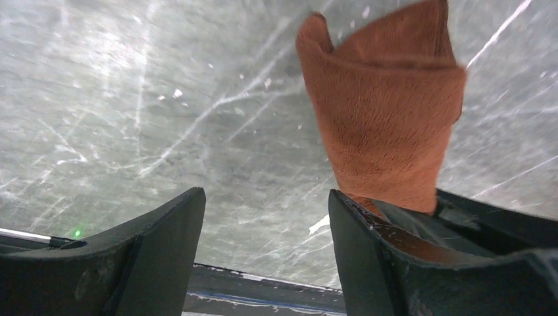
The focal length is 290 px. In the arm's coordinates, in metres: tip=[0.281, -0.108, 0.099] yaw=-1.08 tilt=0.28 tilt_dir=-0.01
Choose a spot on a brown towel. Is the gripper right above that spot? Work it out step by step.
Brown towel: pixel (384, 81)
Where the gripper would land: (254, 109)
Error right in the picture ≈ 0.068 m
Error up in the picture ≈ 0.045 m
Picture right, in the arm's axes = (cos(yaw), sin(yaw)) = (cos(-1.08), sin(-1.08)) = (0.471, -0.882)
Picture up, in the arm's axes = (-sin(yaw), cos(yaw)) = (0.882, 0.471)
Move = error right × picture right + error up × picture up = 0.068 × (0.471, -0.882) + 0.045 × (0.882, 0.471) = (0.072, -0.039) m
Target = tip + move = (0.281, -0.108) + (0.072, -0.039) = (0.353, -0.147) m
Length of the move = √(0.072² + (-0.039)²) = 0.082 m
Lined up (within 0.02 m)? 0.082 ≥ 0.02, so no
